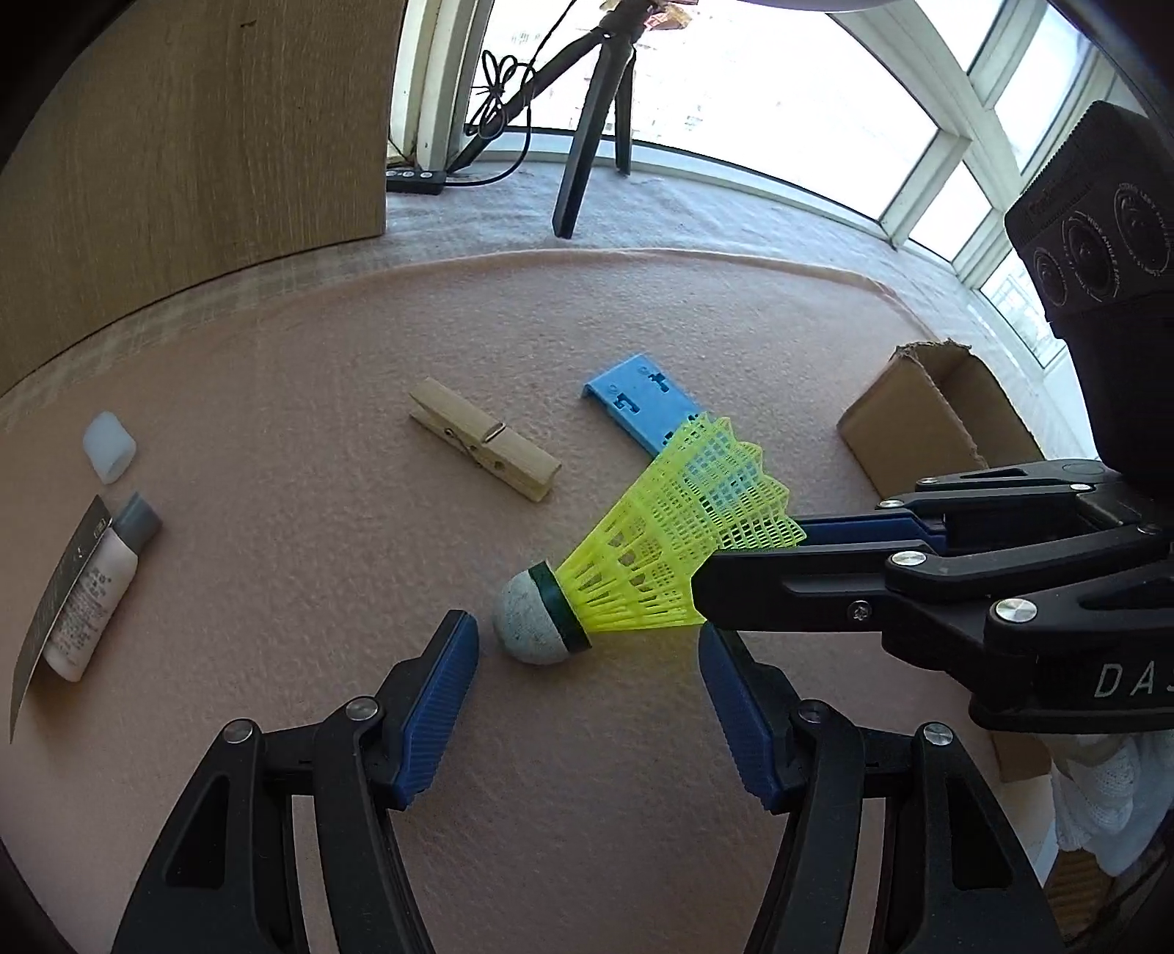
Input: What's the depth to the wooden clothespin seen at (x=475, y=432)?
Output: Close to 142 millimeters.
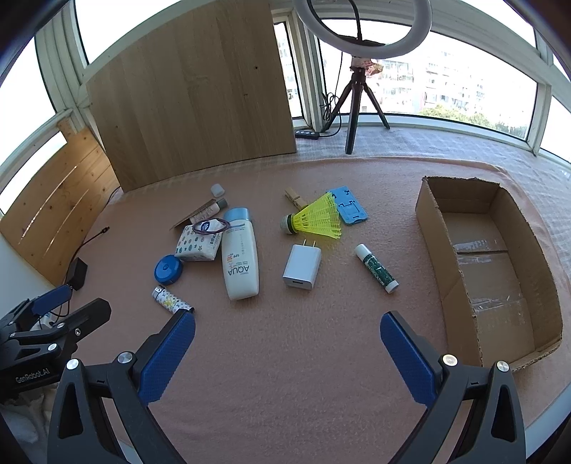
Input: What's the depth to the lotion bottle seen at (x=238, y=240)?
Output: Close to 281 millimeters.
